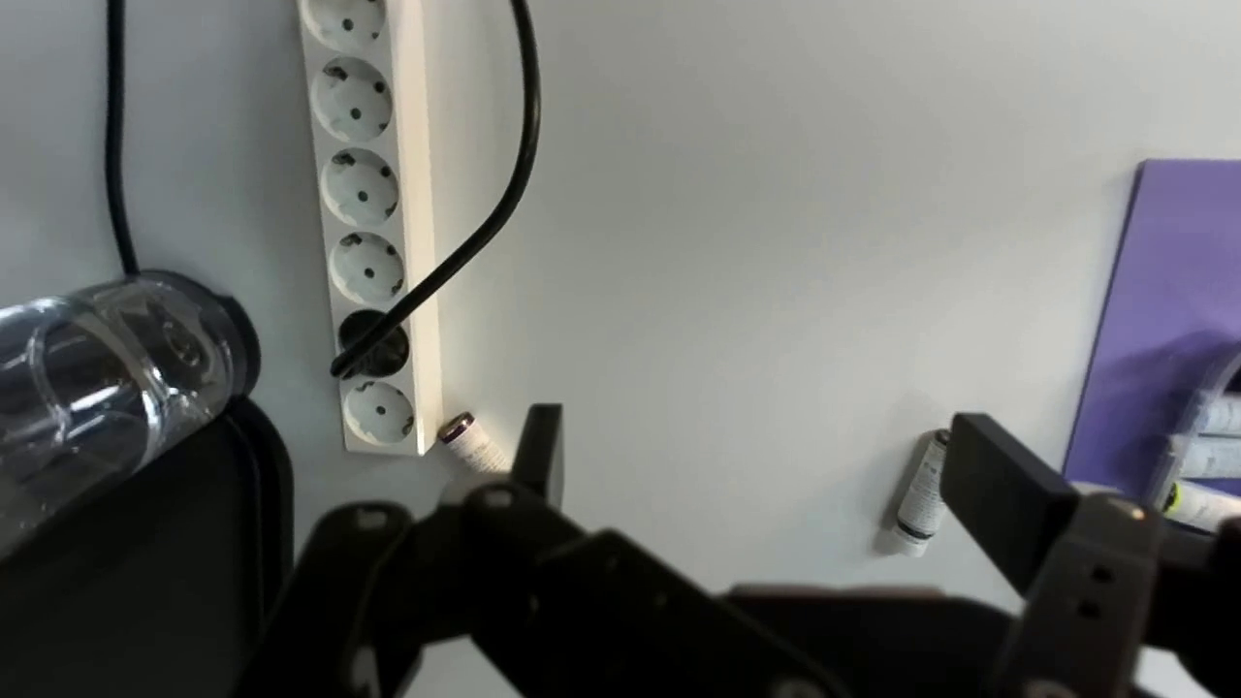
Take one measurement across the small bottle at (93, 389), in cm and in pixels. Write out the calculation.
Actual size ≈ 9.4 cm
Edges: (37, 301), (142, 465)
Apparent size = √((142 - 37)² + (465 - 301)²) = 195 px
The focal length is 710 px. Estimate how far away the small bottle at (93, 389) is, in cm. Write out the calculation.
Depth = focal length · actual size / apparent size = 710 · 9.4 / 195 = 34.2 cm
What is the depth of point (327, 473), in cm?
45.8
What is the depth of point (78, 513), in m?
0.335
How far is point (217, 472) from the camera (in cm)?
42.4
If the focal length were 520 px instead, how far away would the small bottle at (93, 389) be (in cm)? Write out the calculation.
Depth = focal length · actual size / apparent size = 520 · 9.4 / 195 = 25.1 cm
